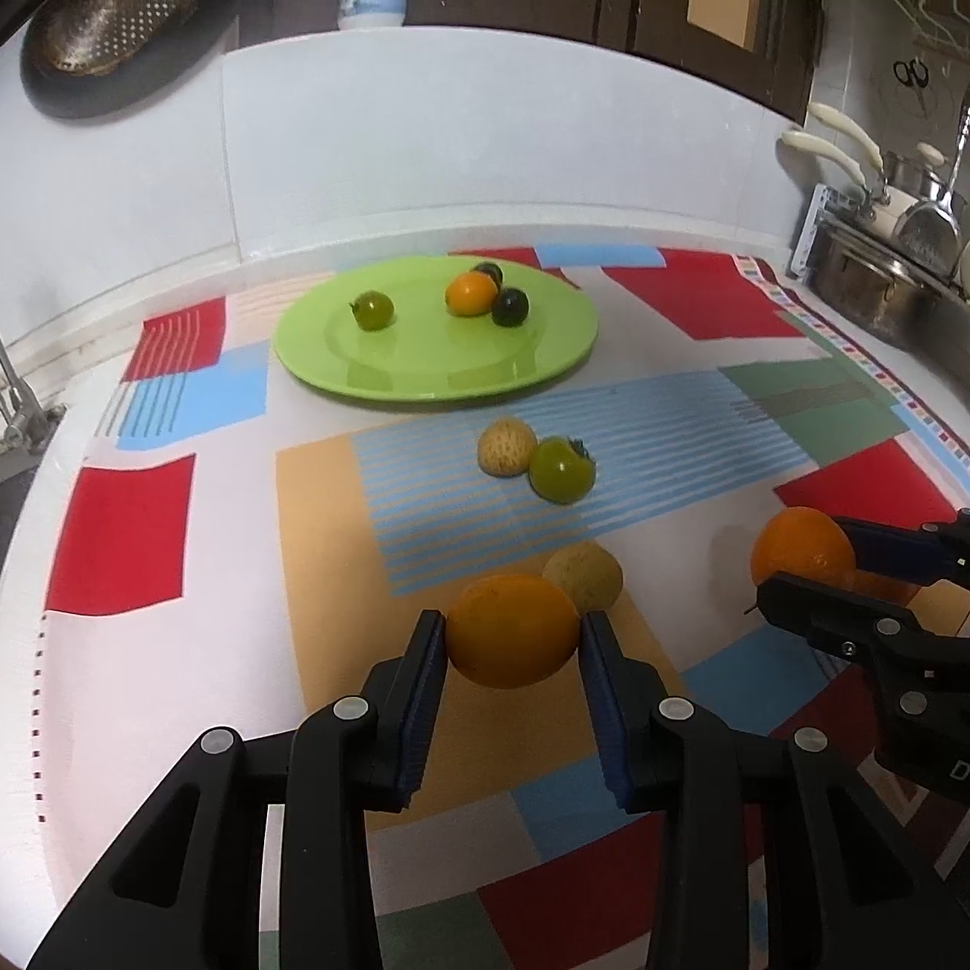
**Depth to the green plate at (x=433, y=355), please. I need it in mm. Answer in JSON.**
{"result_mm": 272}

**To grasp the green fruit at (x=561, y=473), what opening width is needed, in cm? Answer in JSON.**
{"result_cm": 2.8}

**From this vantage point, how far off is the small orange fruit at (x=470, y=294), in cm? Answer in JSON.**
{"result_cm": 29.1}

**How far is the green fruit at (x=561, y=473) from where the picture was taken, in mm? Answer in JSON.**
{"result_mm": 188}

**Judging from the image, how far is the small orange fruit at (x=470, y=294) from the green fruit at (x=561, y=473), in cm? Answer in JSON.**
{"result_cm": 17.5}

